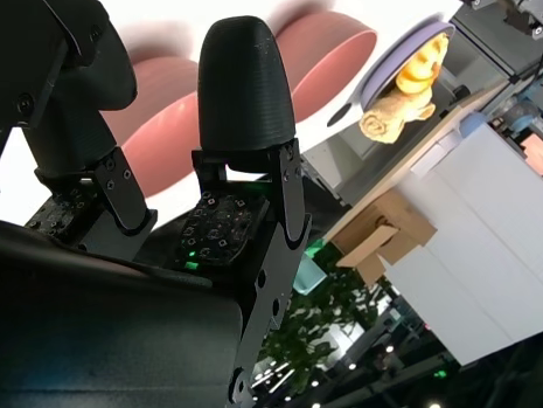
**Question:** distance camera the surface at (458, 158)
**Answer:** Estimated at 205 cm.

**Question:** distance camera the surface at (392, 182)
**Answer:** Estimated at 211 cm.

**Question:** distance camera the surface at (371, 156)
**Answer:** Estimated at 201 cm.

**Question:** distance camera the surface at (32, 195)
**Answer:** Estimated at 37 cm.

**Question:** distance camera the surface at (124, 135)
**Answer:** Estimated at 29 cm.

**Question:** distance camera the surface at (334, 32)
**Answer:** Estimated at 39 cm.

